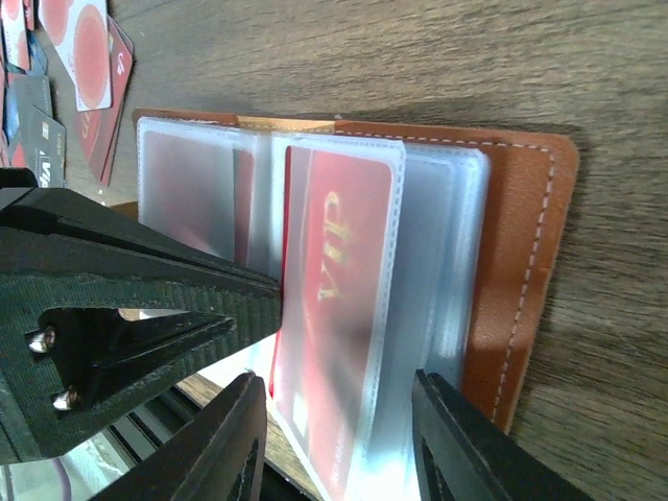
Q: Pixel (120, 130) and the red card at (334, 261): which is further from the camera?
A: Pixel (120, 130).
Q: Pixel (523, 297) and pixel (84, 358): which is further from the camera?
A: Pixel (84, 358).
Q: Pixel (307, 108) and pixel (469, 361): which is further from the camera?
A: Pixel (307, 108).
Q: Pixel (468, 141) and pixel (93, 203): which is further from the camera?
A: Pixel (93, 203).
